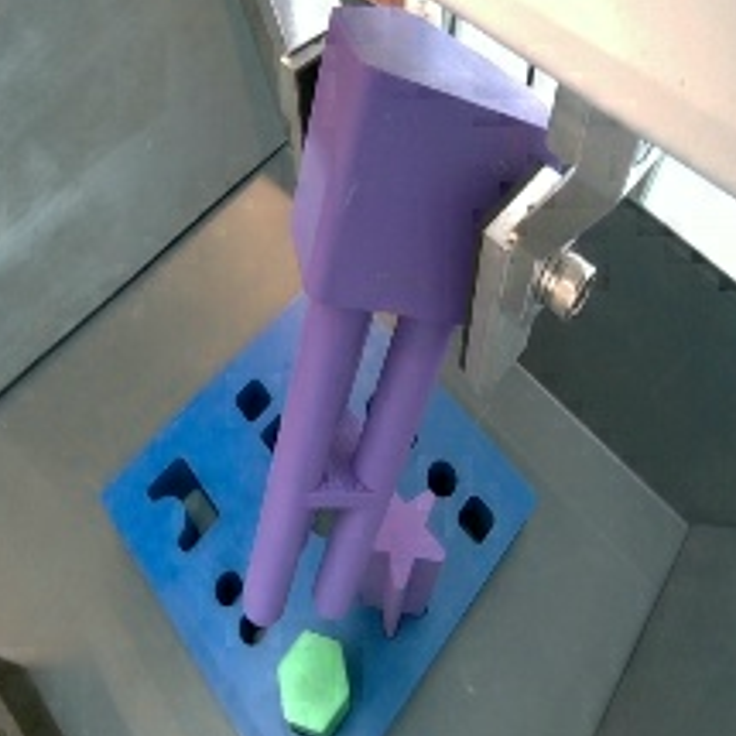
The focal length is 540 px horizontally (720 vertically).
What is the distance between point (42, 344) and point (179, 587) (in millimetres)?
241

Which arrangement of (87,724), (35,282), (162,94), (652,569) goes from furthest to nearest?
(162,94) → (35,282) → (652,569) → (87,724)

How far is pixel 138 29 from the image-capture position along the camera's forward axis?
515 millimetres

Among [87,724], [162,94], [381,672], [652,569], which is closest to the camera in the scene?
[381,672]

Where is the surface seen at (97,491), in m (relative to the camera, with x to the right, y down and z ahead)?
(-0.222, 0.076, 0.441)

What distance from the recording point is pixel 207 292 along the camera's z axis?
0.521m

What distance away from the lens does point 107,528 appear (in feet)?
1.408

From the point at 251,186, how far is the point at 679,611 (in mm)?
492

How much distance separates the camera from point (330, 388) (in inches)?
5.93

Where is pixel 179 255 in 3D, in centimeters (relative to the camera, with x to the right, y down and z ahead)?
(-18.8, -8.5, 53.8)

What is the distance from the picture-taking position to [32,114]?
0.474m

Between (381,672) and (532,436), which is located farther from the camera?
(532,436)

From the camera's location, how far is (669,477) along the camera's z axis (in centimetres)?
43.3

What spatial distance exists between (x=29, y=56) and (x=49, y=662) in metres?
0.380

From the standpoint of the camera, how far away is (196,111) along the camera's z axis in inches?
21.50

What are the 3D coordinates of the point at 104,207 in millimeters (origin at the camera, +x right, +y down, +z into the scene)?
(-248, -114, 506)

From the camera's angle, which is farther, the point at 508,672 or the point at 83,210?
the point at 83,210

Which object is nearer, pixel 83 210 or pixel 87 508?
pixel 87 508

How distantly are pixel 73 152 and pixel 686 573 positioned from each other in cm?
58.9

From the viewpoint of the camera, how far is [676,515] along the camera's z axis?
0.440 meters

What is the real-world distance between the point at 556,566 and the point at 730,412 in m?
0.154

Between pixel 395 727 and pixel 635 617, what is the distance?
19.6 centimetres

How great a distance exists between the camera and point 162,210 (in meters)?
0.533
